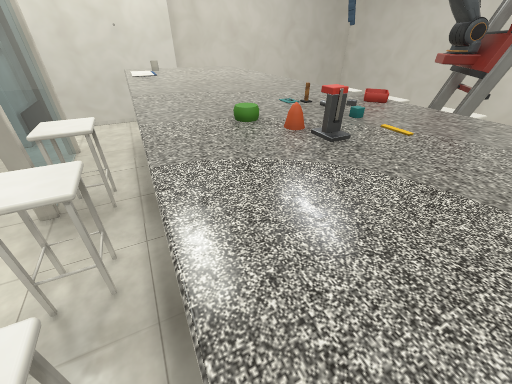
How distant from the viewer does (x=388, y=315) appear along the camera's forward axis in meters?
0.262

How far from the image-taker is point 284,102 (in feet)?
3.869

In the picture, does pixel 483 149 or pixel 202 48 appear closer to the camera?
pixel 483 149

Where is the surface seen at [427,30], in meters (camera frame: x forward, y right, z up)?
(3.905, 2.852, 2.686)

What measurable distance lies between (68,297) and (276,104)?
1.444 metres

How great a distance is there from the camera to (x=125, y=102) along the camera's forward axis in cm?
367.4

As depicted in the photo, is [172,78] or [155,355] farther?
[172,78]

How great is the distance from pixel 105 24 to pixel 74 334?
12.333 feet

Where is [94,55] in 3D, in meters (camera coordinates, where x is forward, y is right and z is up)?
(3.247, -2.234, 1.888)

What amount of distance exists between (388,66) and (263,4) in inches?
104.76

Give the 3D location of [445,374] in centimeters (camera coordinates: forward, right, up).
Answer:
(21.5, 17.4, -16.7)

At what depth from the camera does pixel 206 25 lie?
3979mm

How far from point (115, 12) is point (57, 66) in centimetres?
105.8

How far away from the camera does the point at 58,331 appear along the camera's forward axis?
42.13 inches

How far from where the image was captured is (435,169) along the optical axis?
1.850 ft

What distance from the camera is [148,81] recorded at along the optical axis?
1771mm

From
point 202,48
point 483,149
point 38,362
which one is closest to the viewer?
point 38,362

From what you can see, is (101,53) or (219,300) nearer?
(219,300)

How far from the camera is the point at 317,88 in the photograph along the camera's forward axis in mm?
1540

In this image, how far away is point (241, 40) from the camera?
14.219ft

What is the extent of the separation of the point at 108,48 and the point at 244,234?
4.111 meters

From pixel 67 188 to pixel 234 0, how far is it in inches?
176.39

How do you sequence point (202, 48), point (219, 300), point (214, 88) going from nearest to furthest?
point (219, 300) → point (214, 88) → point (202, 48)
